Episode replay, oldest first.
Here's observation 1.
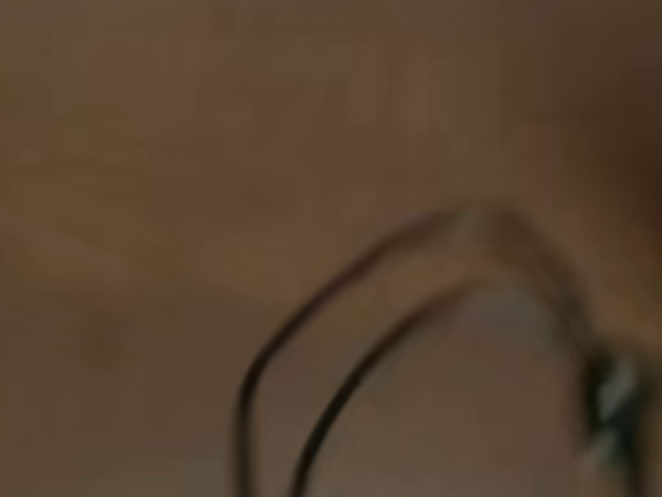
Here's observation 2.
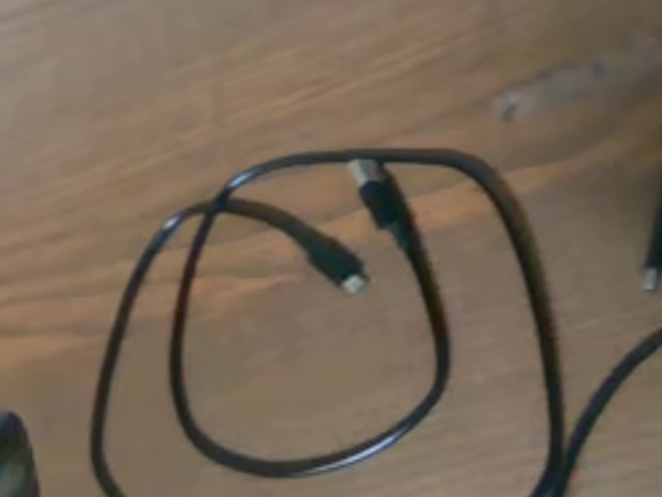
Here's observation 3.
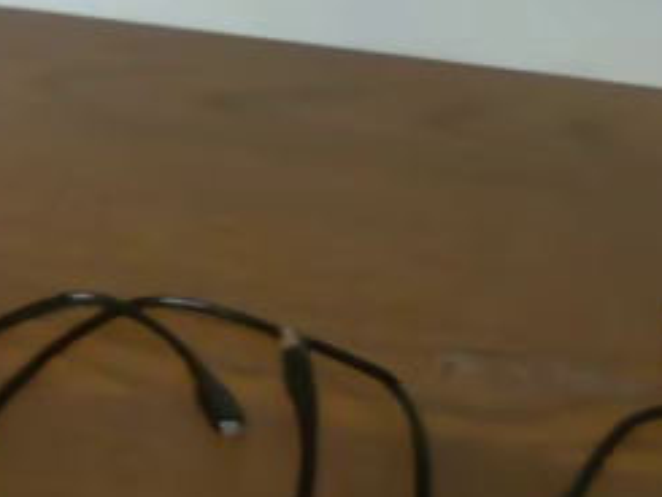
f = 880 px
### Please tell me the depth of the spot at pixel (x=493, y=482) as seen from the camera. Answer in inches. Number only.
12.4

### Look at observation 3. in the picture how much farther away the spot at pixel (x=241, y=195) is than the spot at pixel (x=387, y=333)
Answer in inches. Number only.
3.1

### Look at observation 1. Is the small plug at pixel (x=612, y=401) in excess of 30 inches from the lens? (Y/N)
N

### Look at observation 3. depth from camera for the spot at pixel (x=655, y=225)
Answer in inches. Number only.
18.0

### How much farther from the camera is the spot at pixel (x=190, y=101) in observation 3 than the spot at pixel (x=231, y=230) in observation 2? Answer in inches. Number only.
5.5

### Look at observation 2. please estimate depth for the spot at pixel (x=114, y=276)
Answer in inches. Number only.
16.3

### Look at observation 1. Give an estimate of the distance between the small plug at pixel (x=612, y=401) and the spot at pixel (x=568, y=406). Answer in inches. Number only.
0.6

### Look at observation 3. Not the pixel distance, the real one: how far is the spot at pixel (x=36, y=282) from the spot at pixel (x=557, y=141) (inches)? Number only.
12.2

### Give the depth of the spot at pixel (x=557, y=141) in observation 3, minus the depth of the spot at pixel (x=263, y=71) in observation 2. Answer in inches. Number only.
4.4

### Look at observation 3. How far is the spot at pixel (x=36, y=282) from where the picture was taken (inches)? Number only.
15.2

